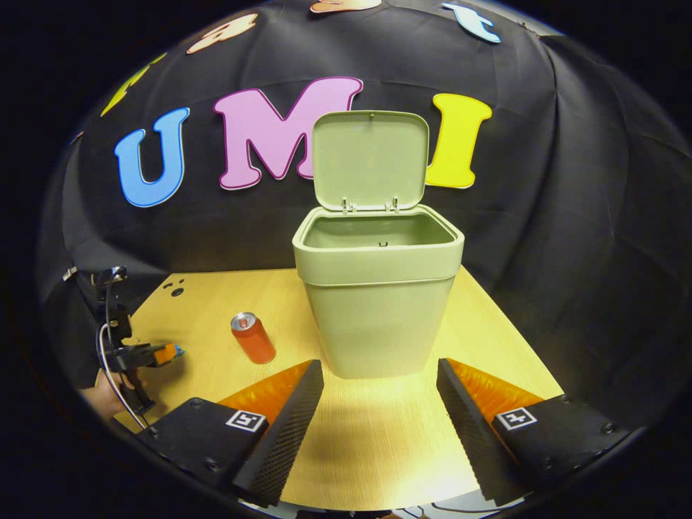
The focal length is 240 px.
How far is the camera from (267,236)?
2.079 ft

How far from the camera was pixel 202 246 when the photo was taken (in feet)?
2.150

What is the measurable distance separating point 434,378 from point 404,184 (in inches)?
15.33

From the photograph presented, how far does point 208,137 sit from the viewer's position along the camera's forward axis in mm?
413

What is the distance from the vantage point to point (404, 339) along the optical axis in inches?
11.69

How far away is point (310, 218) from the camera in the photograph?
0.339 meters

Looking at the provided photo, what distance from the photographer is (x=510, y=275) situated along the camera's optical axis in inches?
26.11

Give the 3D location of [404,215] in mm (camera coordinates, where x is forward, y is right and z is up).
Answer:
(381, 99, 85)

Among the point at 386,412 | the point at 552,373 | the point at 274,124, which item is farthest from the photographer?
the point at 552,373

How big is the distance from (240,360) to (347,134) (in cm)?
52.2

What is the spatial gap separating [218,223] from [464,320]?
70.7cm

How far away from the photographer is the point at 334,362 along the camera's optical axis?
13.31 inches

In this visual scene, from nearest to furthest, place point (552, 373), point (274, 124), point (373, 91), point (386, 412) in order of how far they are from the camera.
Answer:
1. point (386, 412)
2. point (373, 91)
3. point (274, 124)
4. point (552, 373)

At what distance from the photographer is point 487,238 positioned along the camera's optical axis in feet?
2.081

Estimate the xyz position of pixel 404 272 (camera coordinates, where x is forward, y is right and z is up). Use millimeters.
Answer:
(234, 60, -16)

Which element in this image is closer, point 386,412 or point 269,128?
point 386,412

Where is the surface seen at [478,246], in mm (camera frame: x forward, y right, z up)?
(656, 423, 52)

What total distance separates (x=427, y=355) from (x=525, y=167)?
62.3cm

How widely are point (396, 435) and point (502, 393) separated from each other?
10.98 inches

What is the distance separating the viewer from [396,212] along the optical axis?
0.377m

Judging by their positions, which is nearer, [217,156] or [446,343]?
[446,343]

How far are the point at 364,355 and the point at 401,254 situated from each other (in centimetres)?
19.4

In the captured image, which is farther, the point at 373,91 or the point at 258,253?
the point at 258,253
